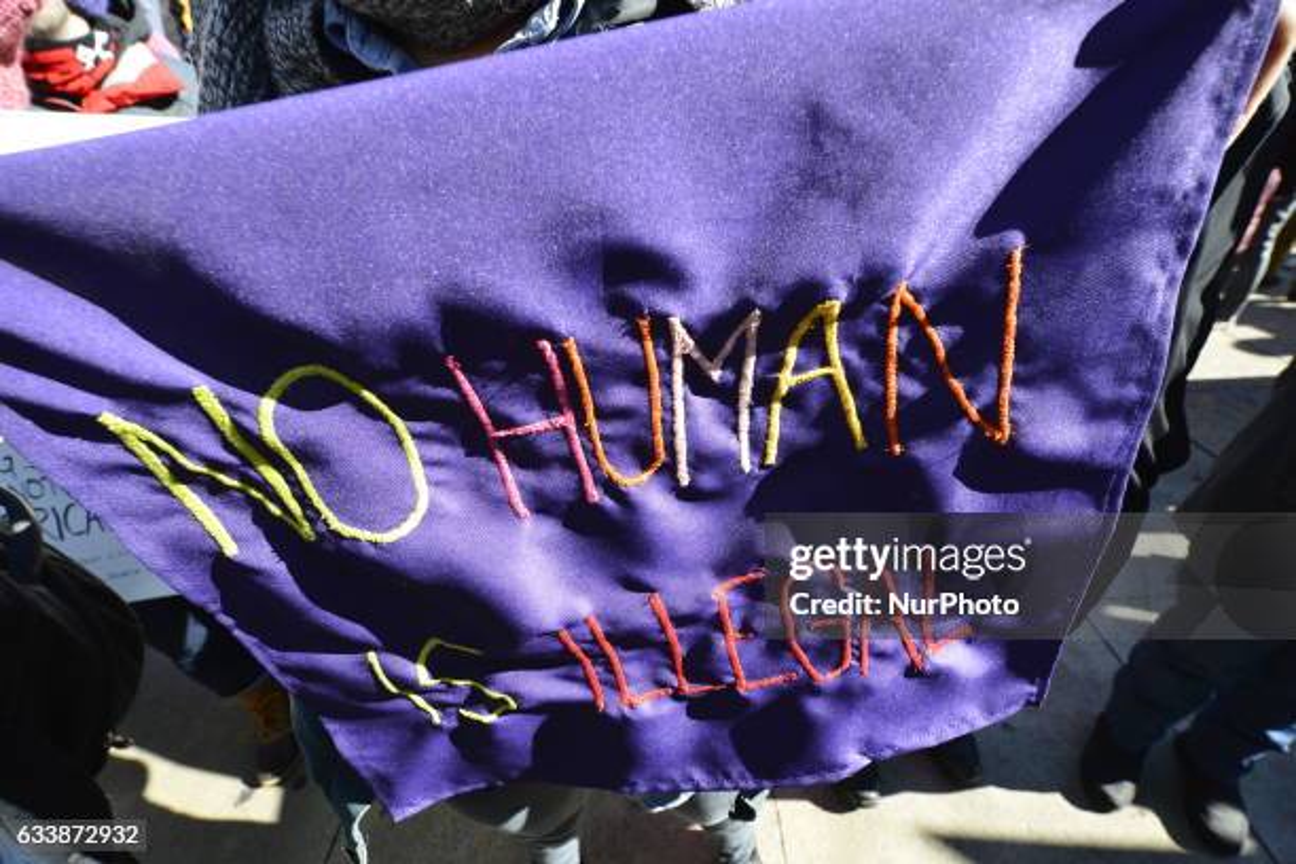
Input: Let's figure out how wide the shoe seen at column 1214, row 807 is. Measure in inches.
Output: approx. 4.0 inches
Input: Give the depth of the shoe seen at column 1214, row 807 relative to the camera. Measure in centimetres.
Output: approx. 156.7 centimetres
